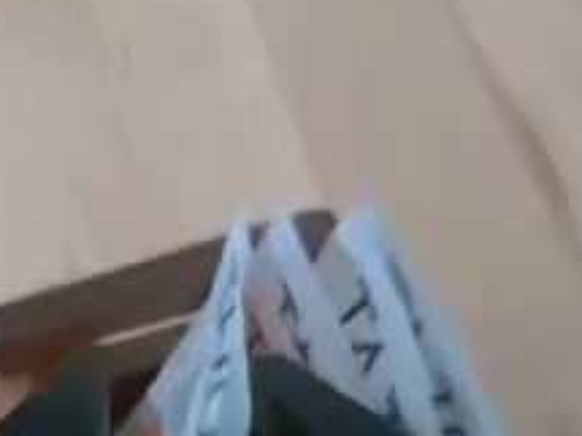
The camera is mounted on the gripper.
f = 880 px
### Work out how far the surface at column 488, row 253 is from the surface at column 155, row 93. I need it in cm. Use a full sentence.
As the crow flies, the surface at column 488, row 253 to the surface at column 155, row 93 is 10.0cm.

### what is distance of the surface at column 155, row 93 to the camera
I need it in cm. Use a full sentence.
In camera coordinates, the surface at column 155, row 93 has a depth of 25.2cm.

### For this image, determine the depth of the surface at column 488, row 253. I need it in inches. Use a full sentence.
The camera sees the surface at column 488, row 253 at a depth of 8.5in.

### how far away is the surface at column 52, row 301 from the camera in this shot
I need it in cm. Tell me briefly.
The surface at column 52, row 301 sits 15.8cm from the camera.

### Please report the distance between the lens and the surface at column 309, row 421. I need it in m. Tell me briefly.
The depth of the surface at column 309, row 421 is 0.091m.

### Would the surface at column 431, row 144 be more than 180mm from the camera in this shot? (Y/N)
Y

